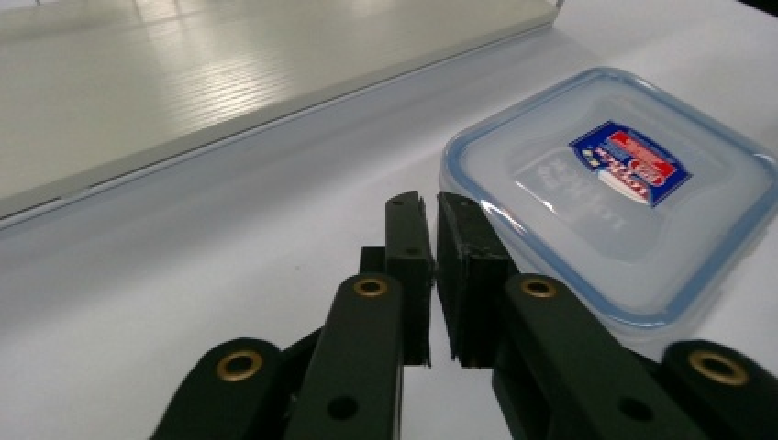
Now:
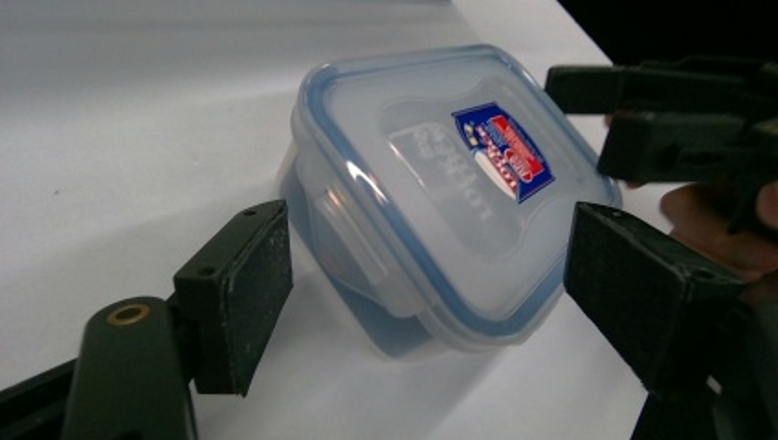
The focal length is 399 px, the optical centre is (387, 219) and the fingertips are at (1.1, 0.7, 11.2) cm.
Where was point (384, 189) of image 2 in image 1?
[521, 222]
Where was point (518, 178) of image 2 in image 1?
[648, 185]
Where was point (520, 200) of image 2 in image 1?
[654, 204]
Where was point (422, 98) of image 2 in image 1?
[539, 138]
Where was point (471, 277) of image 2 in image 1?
[616, 280]
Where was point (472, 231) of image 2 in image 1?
[609, 242]
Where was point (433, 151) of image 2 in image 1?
[558, 181]
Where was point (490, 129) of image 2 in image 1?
[610, 147]
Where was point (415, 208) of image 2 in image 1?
[551, 231]
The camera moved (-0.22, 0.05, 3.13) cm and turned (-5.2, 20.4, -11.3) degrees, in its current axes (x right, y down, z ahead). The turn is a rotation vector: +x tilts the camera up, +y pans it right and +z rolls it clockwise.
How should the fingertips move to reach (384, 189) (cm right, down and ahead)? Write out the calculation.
Same point in image 1: (521, 222)
Lens distortion: small
Without the rotation = (521, 222) rotated by (5.2, -20.4, 11.3) degrees = (376, 198)
Disparity in y = 198 - 189 = 9 px, too small to triangulate
Depth ~ 9.4 cm
Right of the camera = (x - centre x) * depth / focal length = (384 - 387) * 9.4 / 399 = -0.1 cm
Down from the camera = (y - centre y) * depth / focal length = (189 - 219) * 9.4 / 399 = -0.7 cm
Offset = (right, down, depth) - fingertips = (-0.1, -0.7, 9.4) - (1.1, 0.7, 11.2) = (-1.2, -1.4, -1.8) cm
Between the fingers? no
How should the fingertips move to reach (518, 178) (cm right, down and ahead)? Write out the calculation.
Same point in image 1: (648, 185)
Lens distortion: small
Without the rotation = (648, 185) rotated by (5.2, -20.4, 11.3) degrees = (484, 188)
Disparity in x = 484 - 518 = -34 px
Pixels from centre = 484 - 387 = 97 px
Depth = (focal length * move right - pixels from centre * move ahead) / disparity = (399 * (-0.22) - 97 * 3.13) / (-34) = (-87.78 - 303.61) / (-34) = -391.39 / (-34) = 11.5 cm
Right of the camera = (x - centre x) * depth / focal length = (518 - 387) * 11.5 / 399 = 3.8 cm
Down from the camera = (y - centre y) * depth / focal length = (178 - 219) * 11.5 / 399 = -1.2 cm
Offset = (right, down, depth) - fingertips = (3.8, -1.2, 11.5) - (1.1, 0.7, 11.2) = (2.7, -1.9, 0.3) cm
Between the fingers? maybe
